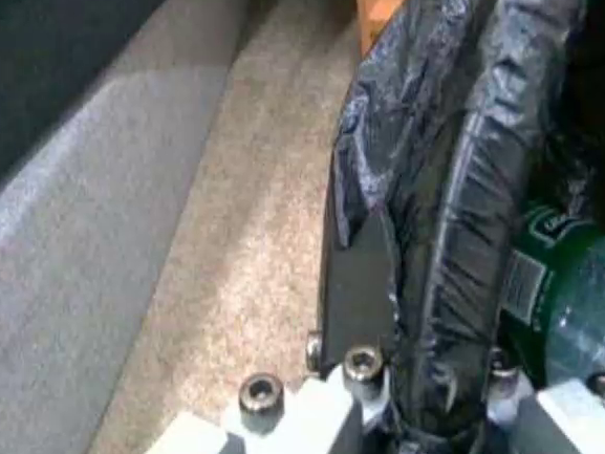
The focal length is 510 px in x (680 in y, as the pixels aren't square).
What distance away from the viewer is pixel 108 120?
441mm

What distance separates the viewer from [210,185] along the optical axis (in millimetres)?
619

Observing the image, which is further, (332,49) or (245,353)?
(332,49)

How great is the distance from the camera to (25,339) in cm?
35.6

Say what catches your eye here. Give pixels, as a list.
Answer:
- green label (565, 269)

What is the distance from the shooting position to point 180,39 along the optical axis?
0.58 m

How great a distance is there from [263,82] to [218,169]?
0.15 metres

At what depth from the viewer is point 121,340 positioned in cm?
47.0

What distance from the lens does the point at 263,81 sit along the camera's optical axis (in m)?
0.74

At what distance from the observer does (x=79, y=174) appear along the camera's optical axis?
0.41 meters

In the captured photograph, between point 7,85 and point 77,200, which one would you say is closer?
point 7,85

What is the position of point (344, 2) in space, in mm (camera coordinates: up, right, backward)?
(275, 70, -841)

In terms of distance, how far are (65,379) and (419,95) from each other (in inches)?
14.03

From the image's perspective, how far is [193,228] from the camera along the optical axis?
1.896 feet

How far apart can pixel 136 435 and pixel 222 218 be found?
0.675ft

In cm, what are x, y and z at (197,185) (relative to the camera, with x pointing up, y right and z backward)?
(3.7, -12.2, -62.2)

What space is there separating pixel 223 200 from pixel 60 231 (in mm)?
228

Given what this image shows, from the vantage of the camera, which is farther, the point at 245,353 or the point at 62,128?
the point at 245,353
